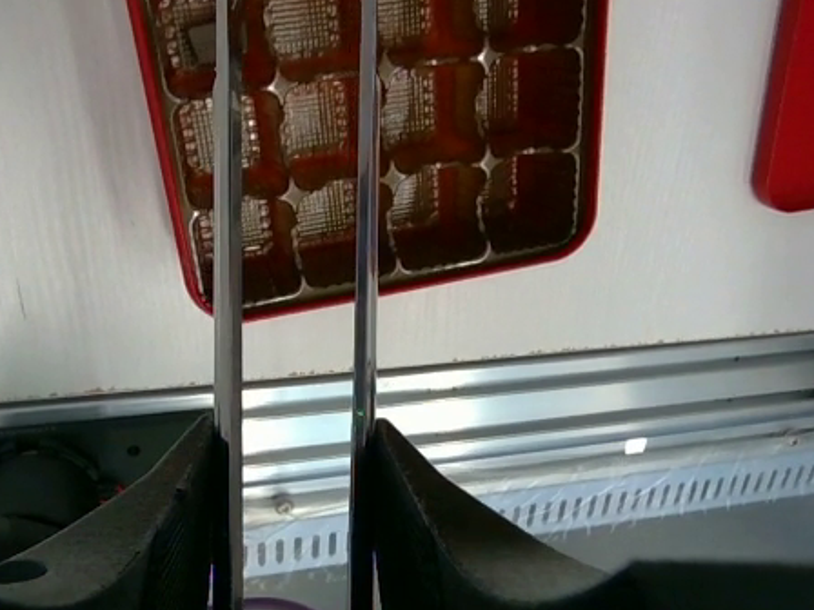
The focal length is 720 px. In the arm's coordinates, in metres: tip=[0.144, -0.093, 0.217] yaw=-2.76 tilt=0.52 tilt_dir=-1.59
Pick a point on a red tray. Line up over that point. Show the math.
Red tray: at (491, 15)
Going straight down, the gripper lands at: (211, 243)
Offset right in the image: about 0.131 m
Offset up in the image: about 0.088 m
Image right, in the arm's axes = (cos(yaw), sin(yaw)) = (cos(-2.76), sin(-2.76)) = (-0.928, -0.372)
Image up, in the arm's axes = (-sin(yaw), cos(yaw)) = (0.372, -0.928)
Move = offset right * image right + offset up * image up = 0.131 * (-0.928, -0.372) + 0.088 * (0.372, -0.928) = (-0.089, -0.130) m
Target = tip + move = (0.144, -0.093) + (-0.089, -0.130) = (0.055, -0.223) m
Distance to move = sqrt((-0.089)^2 + (-0.130)^2) = 0.158 m
Lined up to begin with (within 0.02 m)? 0.158 >= 0.02, so no
